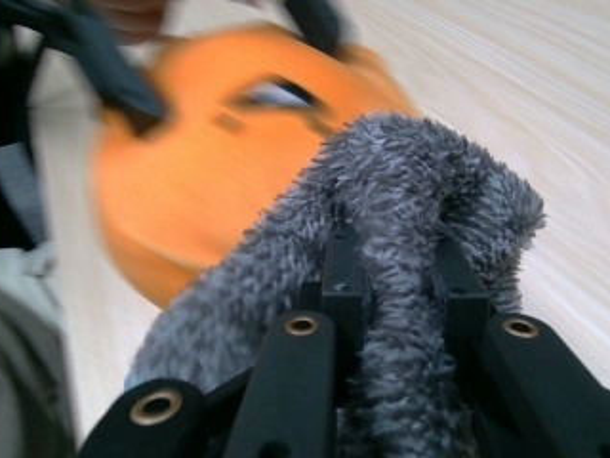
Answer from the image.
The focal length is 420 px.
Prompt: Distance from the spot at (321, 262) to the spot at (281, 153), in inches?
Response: About 1.7 inches apart.

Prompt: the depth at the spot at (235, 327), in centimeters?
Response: 8.4 centimeters from the camera.

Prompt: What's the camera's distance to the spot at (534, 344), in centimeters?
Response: Approximately 6.1 centimeters.

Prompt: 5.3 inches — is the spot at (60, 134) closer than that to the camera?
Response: No.

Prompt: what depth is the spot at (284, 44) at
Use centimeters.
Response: Close to 14.6 centimeters.

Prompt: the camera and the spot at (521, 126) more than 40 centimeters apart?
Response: No.

